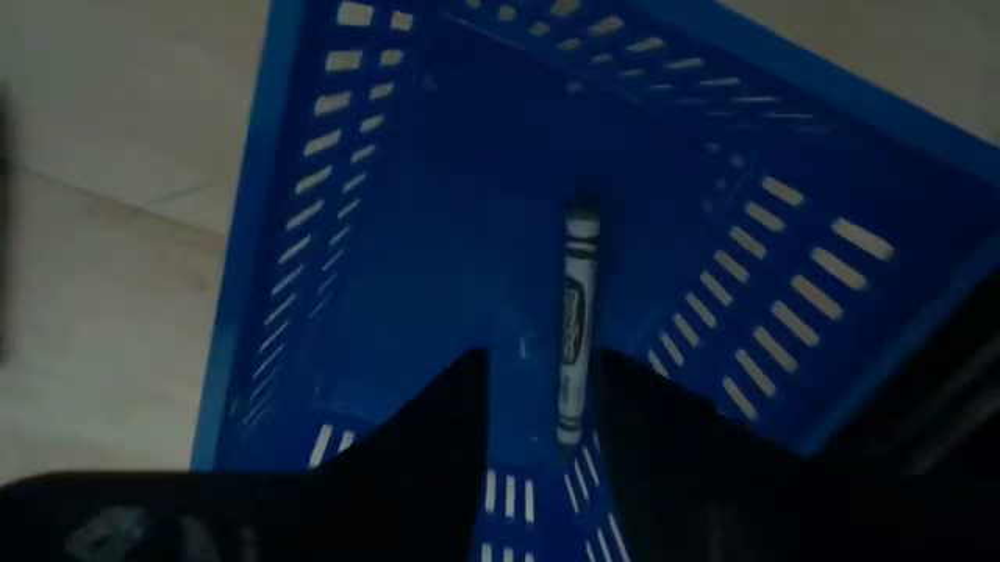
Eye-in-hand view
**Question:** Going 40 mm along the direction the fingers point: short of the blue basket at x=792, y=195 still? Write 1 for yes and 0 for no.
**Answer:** 0

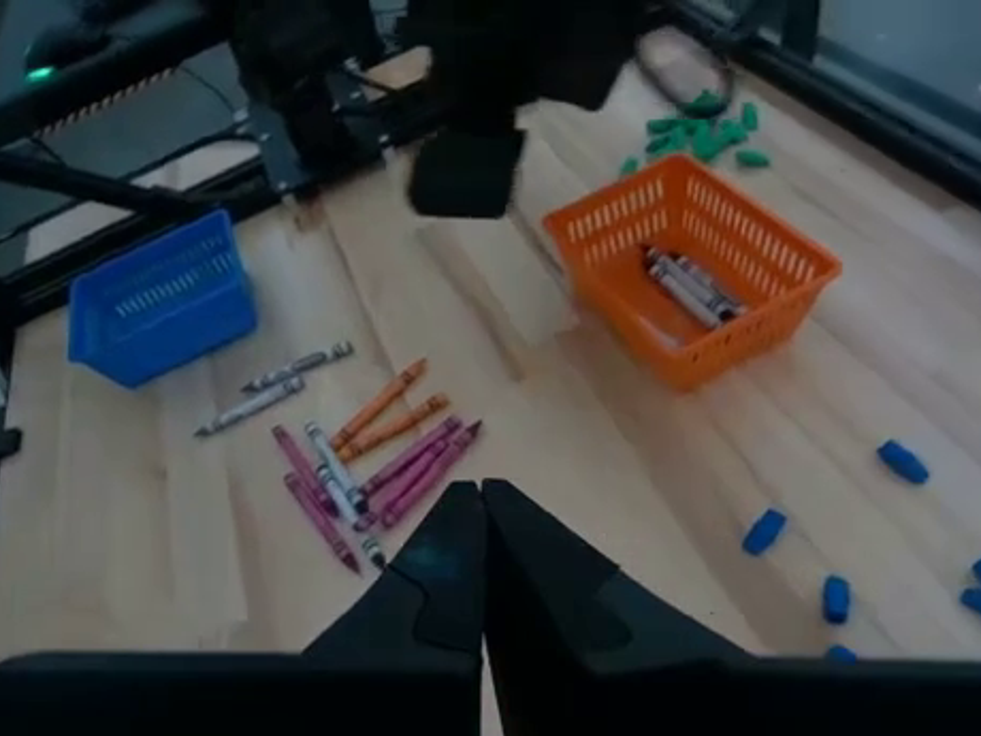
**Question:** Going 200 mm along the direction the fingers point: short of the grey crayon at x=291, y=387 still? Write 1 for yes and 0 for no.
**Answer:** 1

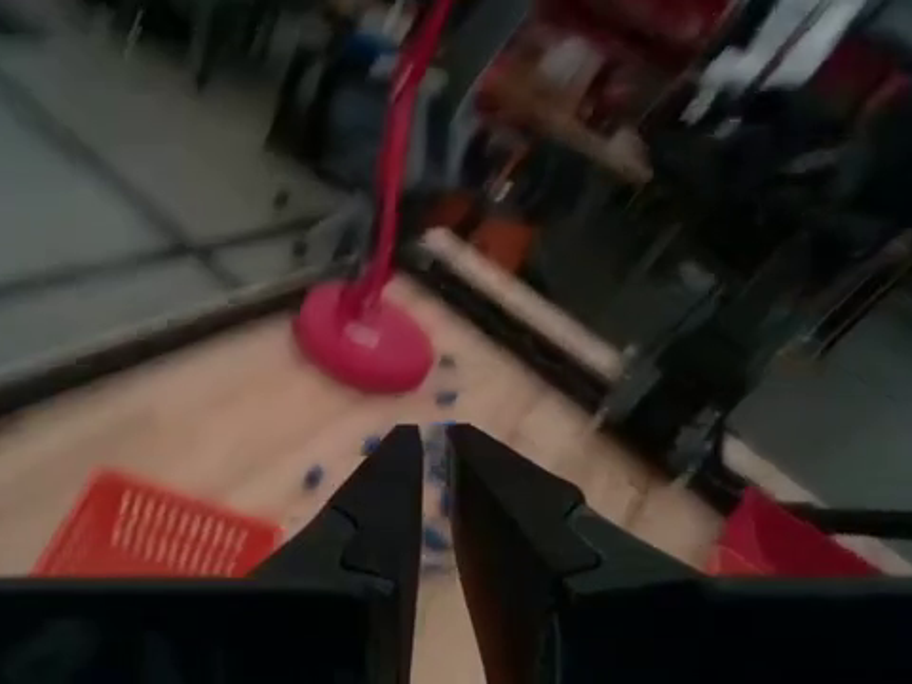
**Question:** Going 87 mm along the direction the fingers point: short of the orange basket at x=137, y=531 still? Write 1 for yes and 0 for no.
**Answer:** 1

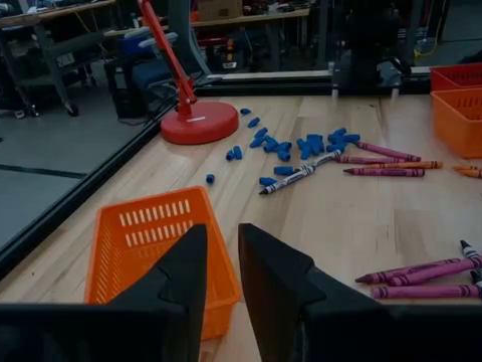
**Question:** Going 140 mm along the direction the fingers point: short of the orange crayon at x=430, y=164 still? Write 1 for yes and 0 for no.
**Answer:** 1

